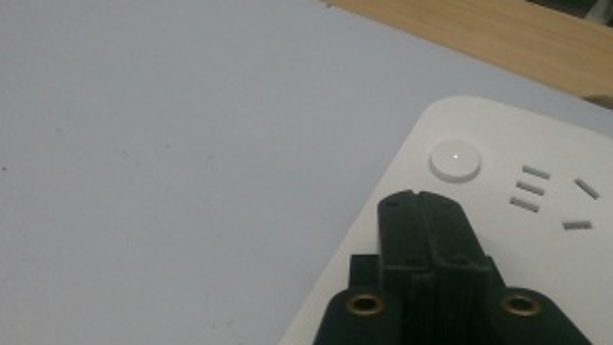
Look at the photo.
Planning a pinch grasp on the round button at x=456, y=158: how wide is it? Close to 1.4 centimeters.
